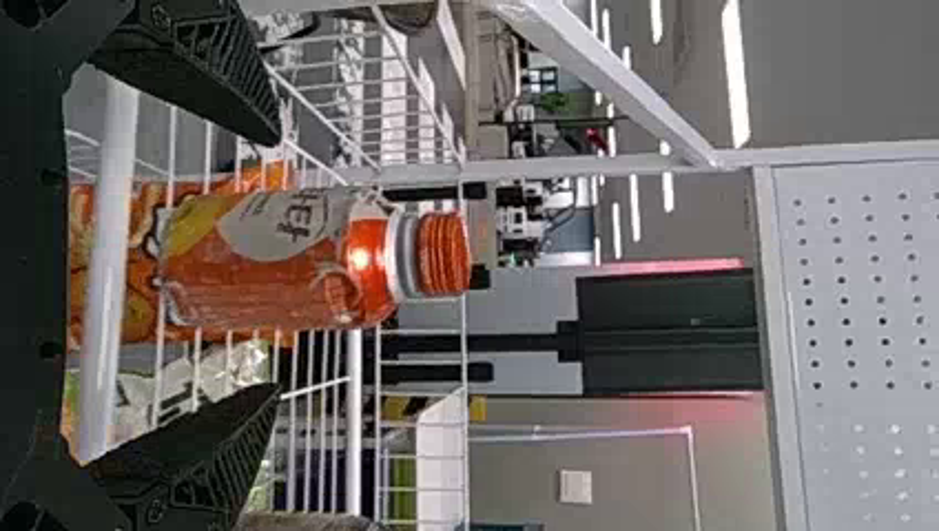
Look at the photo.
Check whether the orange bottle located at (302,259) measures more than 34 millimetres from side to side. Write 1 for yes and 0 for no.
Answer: 1
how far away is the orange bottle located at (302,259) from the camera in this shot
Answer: 191 millimetres
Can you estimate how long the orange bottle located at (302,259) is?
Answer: 129 millimetres
